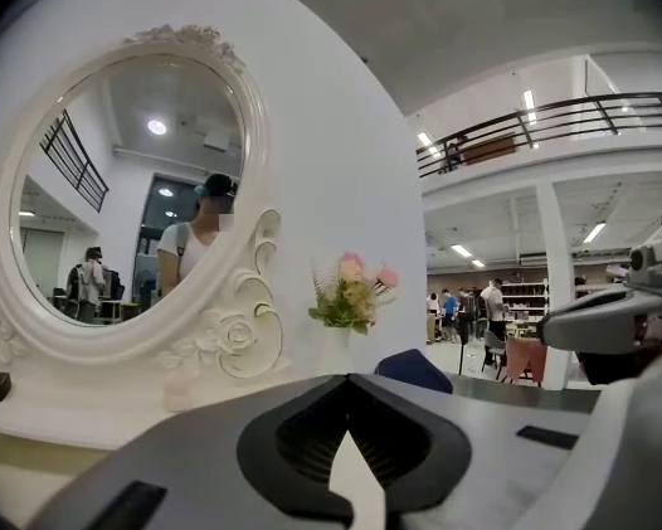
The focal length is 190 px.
Q: Do you think point x=358, y=237 or point x=422, y=300 is closer to the camera?
A: point x=358, y=237
Q: How far off is point x=424, y=290 from whoever took this picture? In meters, please. Number only.
A: 0.812
Q: What distance separates point x=476, y=189 from the camera? In meters, please. Number only.
A: 2.169
Q: If I'm looking through this camera, how far away is point x=398, y=373? In meters, please. Number only.
A: 0.556
